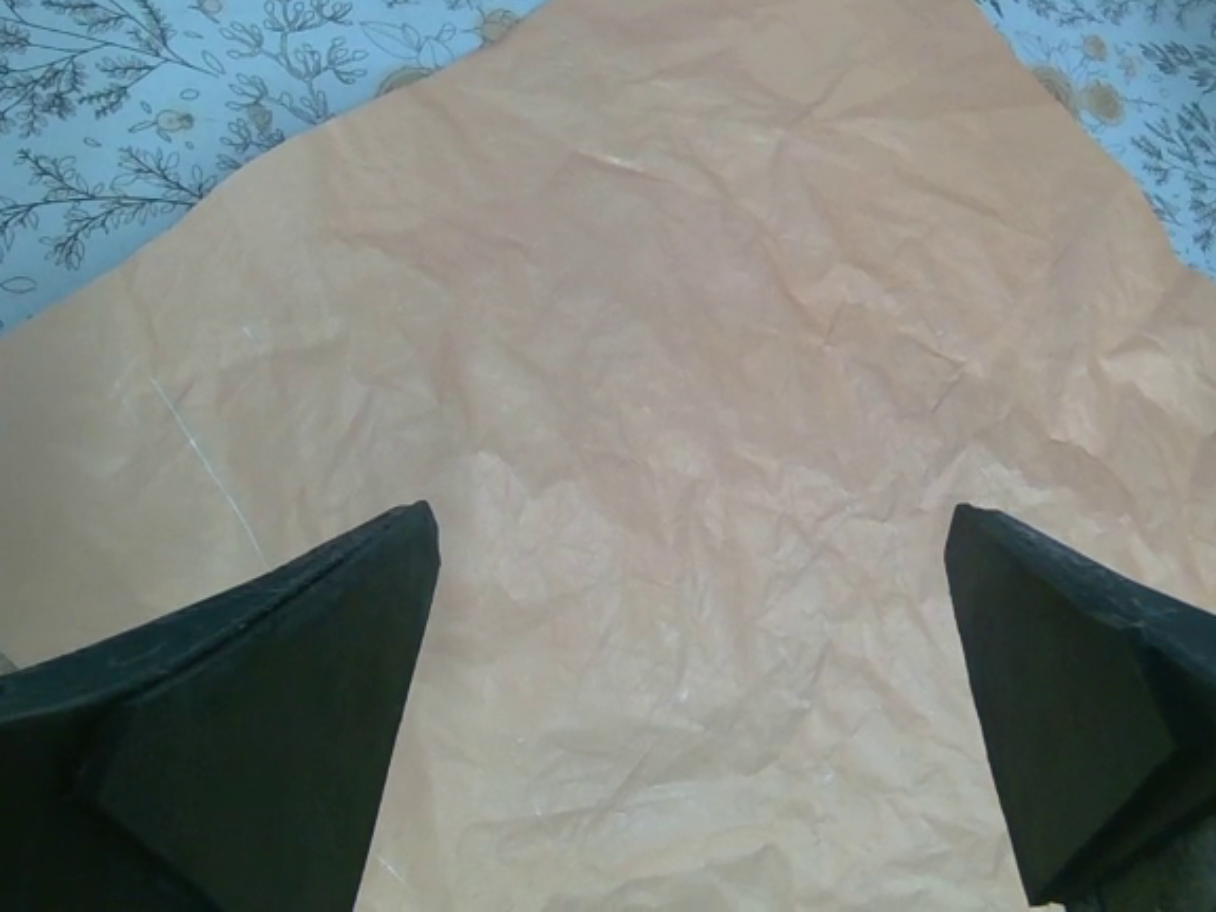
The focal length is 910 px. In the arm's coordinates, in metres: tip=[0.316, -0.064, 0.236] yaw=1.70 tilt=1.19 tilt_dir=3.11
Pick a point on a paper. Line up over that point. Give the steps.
Paper: pixel (716, 288)
Spot straight below the gripper: (491, 612)
Offset right in the picture ~ 0.091 m
Offset up in the picture ~ 0.147 m
Picture right, in the arm's axes = (cos(yaw), sin(yaw)) = (cos(1.70), sin(1.70)) = (-0.129, 0.992)
Picture up, in the arm's axes = (-sin(yaw), cos(yaw)) = (-0.992, -0.129)
Move = offset right * picture right + offset up * picture up = 0.091 * (-0.129, 0.992) + 0.147 * (-0.992, -0.129) = (-0.158, 0.071) m
Goal = tip + move = (0.316, -0.064) + (-0.158, 0.071) = (0.158, 0.007) m
Distance to move = sqrt((-0.158)**2 + 0.071**2) = 0.173 m
Lined up before the move (within 0.02 m)? 0.173 >= 0.02, so no
